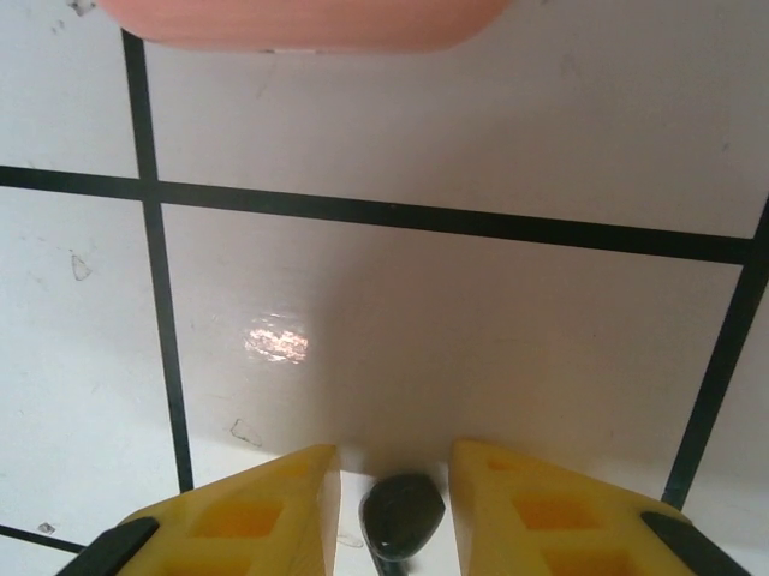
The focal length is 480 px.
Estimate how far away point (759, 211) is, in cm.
6.7
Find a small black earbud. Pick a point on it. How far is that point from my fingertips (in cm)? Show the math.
Where the fingertips would meet: pixel (394, 467), depth ≈ 9.3 cm
Small black earbud: pixel (404, 514), depth ≈ 8.9 cm
Forward = object depth - fingertip depth = 8.9 - 9.3 = -0.4 cm
Right of the fingertips ≈ 0.2 cm
Down from the fingertips ≈ 0.8 cm
Distance = √(forward² + right² + down²) = √((-0.4)² + 0.2² + 0.8²) = 0.9 cm
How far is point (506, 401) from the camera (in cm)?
8.5
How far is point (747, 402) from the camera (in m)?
0.076
